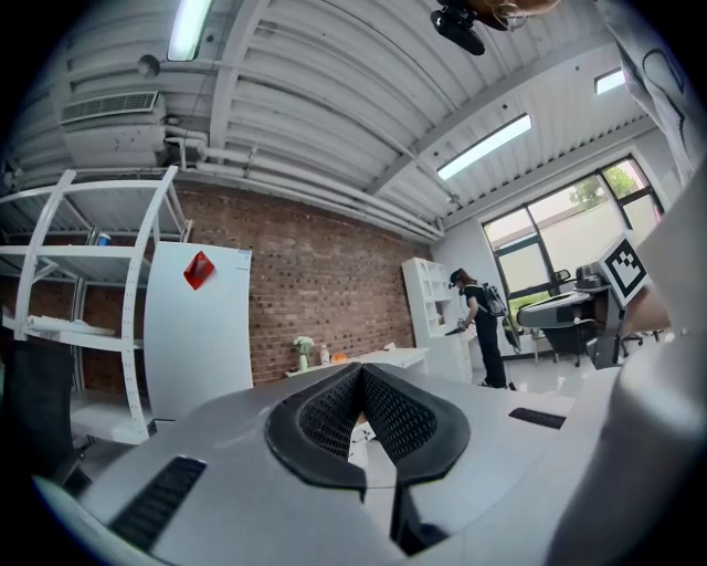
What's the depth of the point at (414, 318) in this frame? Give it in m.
Around 2.26 m

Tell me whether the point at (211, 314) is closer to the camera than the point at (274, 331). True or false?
True

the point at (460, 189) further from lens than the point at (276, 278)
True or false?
True

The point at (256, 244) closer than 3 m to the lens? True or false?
True

